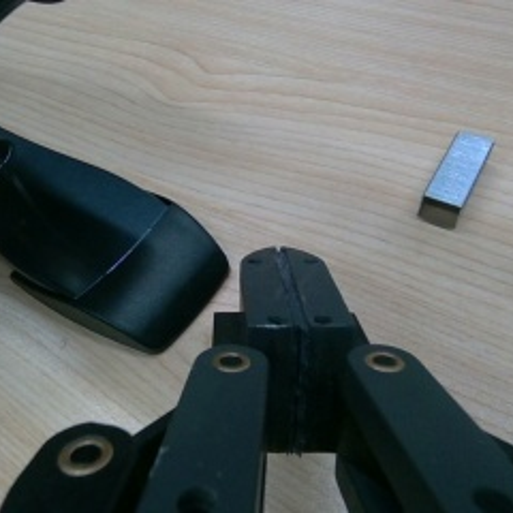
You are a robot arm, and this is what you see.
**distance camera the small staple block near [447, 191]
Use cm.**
Close to 14.8 centimeters.

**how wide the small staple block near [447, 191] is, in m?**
About 0.013 meters across.

